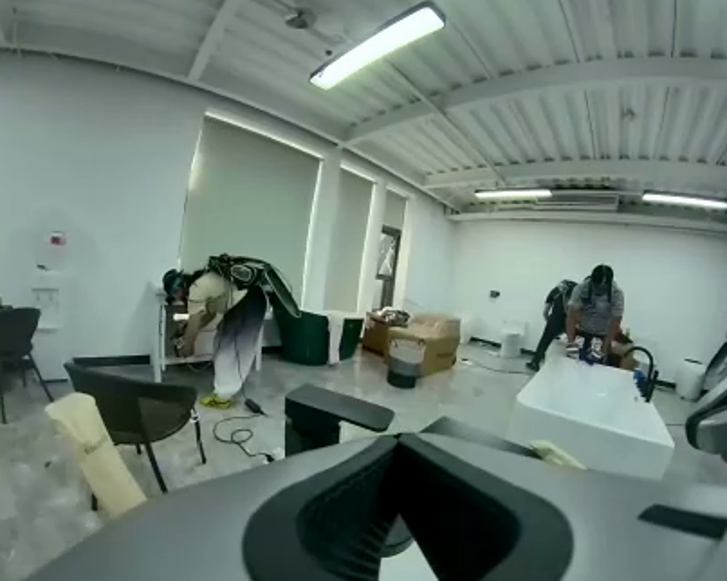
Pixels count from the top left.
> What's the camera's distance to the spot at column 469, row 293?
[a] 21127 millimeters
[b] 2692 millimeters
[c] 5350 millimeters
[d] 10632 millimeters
c
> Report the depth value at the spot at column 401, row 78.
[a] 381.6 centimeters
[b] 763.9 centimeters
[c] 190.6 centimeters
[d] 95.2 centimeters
c
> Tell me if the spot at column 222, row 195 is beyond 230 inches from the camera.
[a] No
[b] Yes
a
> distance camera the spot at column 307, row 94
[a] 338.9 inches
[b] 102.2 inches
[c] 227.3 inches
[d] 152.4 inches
b
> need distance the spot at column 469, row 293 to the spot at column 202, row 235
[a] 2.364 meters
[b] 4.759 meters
b
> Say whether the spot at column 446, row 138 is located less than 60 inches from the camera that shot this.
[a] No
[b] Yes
a
